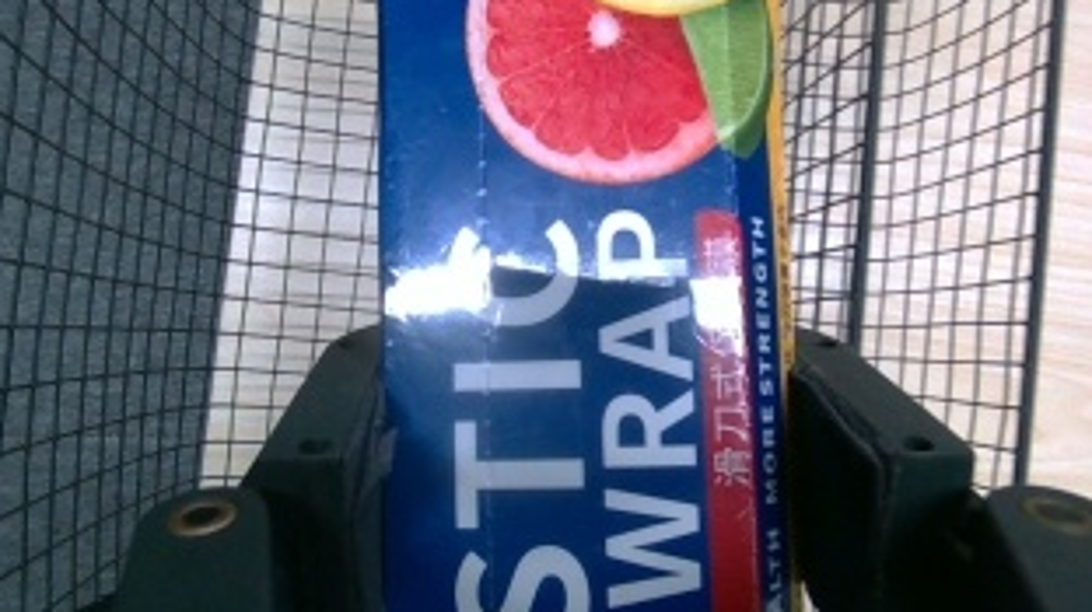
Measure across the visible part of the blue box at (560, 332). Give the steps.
True size ≈ 4.4 cm
Opposite edges: (381, 334), (780, 330)
Size in pixels = √((780 - 381)² + (334 - 330)²) = 399 px
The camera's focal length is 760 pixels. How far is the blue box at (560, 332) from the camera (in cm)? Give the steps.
Depth = focal length × true size / size in pixels = 760 × 4.4 / 399 = 8.4 cm
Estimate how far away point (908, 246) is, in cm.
33.7
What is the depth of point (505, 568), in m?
0.081
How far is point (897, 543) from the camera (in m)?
0.071
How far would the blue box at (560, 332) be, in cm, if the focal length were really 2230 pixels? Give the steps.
Depth = focal length × true size / size in pixels = 2230 × 4.4 / 399 = 24.6 cm
